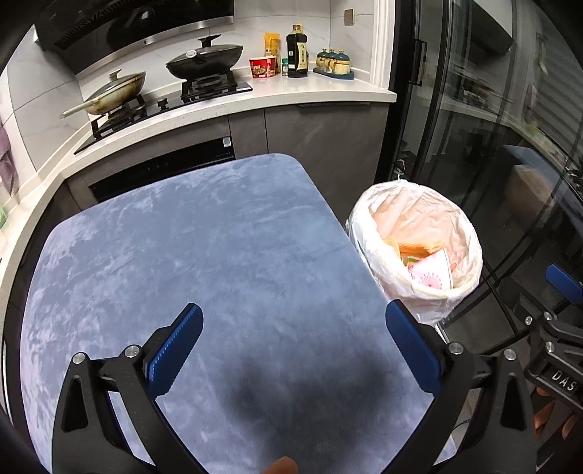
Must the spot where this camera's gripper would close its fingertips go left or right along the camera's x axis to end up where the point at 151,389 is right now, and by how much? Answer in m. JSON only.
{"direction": "left", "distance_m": 0.049}

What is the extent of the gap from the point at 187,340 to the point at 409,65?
3.383ft

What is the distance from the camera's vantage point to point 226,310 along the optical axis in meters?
0.236

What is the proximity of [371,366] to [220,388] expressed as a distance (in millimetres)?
155

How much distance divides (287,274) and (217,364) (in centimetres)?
13.4

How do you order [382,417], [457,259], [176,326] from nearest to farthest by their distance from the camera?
1. [176,326]
2. [382,417]
3. [457,259]

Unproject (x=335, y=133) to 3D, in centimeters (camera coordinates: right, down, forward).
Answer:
(16.3, -39.1, 77.4)

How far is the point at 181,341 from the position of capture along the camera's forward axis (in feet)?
0.270

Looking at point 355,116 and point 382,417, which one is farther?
point 355,116

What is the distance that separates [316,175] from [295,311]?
0.748 m

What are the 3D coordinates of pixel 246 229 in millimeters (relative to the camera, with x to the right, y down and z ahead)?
(-66, -10, 316)

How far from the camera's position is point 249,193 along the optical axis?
37.1 centimetres

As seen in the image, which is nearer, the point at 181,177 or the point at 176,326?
the point at 176,326

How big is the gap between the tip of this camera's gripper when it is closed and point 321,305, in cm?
12.4

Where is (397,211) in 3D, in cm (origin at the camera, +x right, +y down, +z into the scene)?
(22.1, -5.4, 43.5)

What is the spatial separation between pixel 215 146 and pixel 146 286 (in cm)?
56.7

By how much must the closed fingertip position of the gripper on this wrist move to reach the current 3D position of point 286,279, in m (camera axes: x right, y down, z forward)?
(-0.007, 0.016, 0.135)

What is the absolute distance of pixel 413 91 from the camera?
2.236 ft

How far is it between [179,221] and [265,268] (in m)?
0.172

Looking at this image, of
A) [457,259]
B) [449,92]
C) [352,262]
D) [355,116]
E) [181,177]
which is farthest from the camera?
[355,116]

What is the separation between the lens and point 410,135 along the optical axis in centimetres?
81.2

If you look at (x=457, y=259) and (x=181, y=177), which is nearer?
(x=457, y=259)

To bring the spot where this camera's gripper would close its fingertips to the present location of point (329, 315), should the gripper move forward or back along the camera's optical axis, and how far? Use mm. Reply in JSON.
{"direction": "forward", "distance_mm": 104}

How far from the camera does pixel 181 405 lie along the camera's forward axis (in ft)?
0.527

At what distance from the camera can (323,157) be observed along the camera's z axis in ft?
2.759

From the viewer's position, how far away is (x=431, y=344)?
68mm

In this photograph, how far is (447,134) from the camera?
1.906ft
